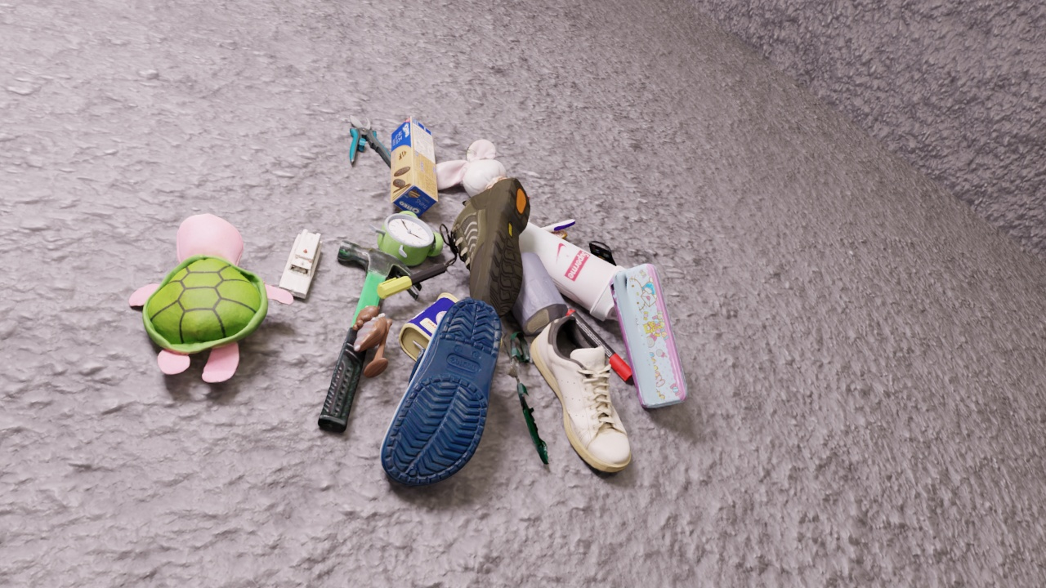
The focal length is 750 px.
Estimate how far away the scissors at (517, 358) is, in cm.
103.5
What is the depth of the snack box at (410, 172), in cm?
128.5
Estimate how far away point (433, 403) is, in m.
0.89
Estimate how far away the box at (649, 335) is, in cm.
113.8
